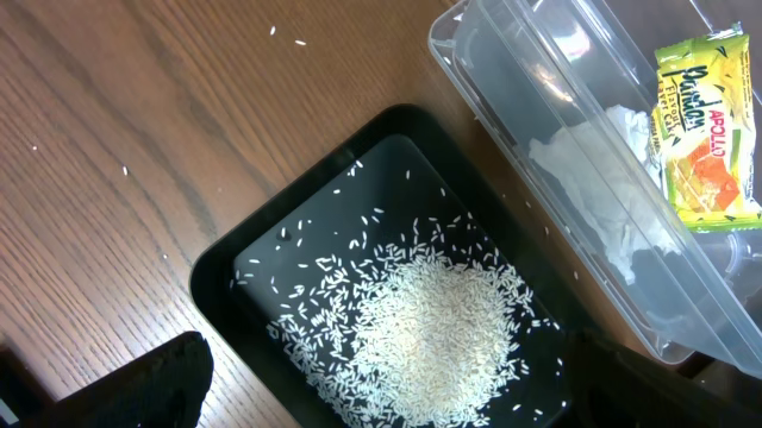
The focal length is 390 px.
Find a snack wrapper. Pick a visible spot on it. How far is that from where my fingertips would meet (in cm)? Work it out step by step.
Where the fingertips would meet: pixel (380, 351), depth ≈ 9.5 cm
Snack wrapper: pixel (703, 117), depth ≈ 25.4 cm
Forward = object depth - fingertip depth = 25.4 - 9.5 = 15.9 cm
Right of the fingertips ≈ 21.3 cm
Down from the fingertips ≈ -9.9 cm
Straight-line distance = √(forward² + right² + down²) = √(15.9² + 21.3² + (-9.9)²) = 28.4 cm
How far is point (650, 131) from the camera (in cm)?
27.4
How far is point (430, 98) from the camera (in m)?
0.292
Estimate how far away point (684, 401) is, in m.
0.060
